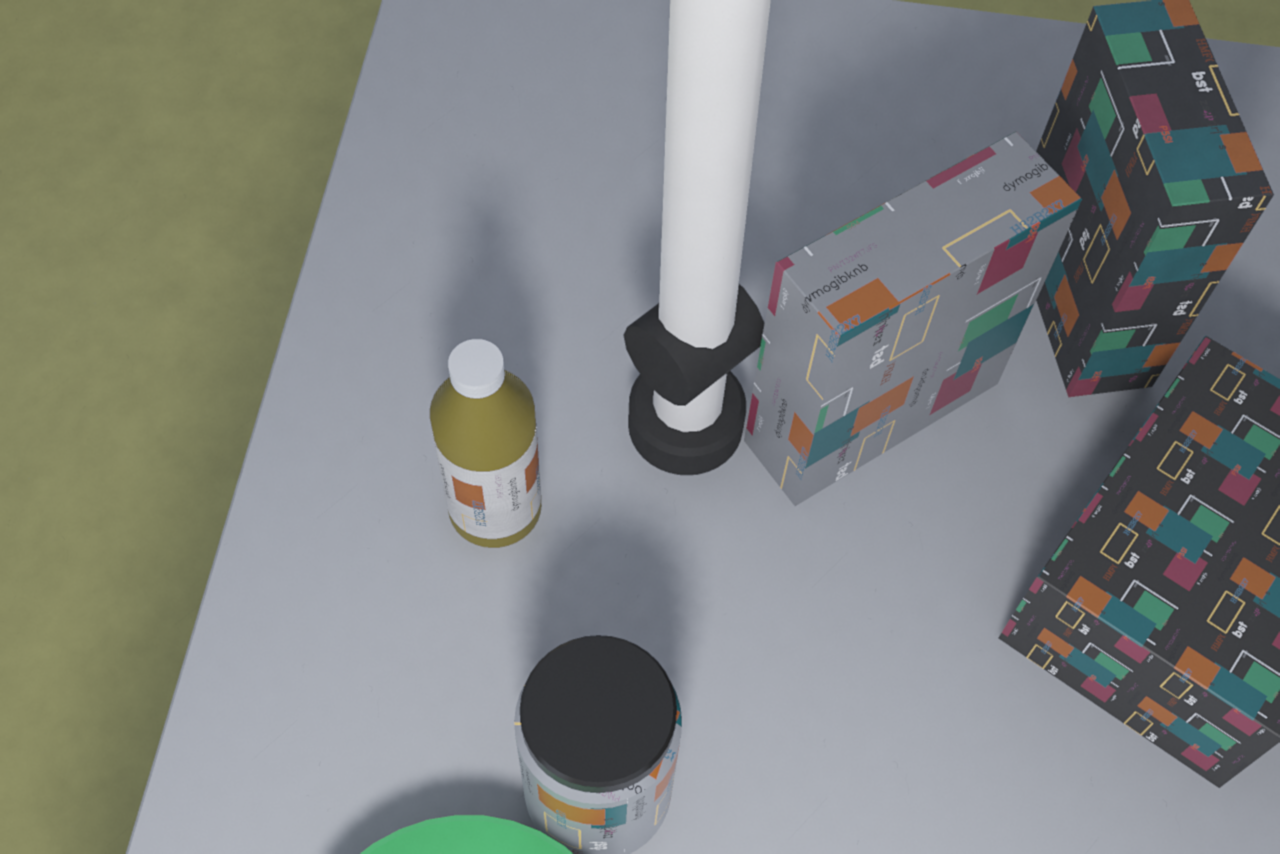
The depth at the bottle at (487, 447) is eighty-seven centimetres.
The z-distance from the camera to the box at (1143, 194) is eighty-nine centimetres.
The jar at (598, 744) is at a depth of seventy-six centimetres.
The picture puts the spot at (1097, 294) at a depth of ninety-seven centimetres.
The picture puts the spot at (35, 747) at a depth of one hundred fifty-eight centimetres.
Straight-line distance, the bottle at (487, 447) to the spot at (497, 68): forty-two centimetres.
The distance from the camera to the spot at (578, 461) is one hundred one centimetres.
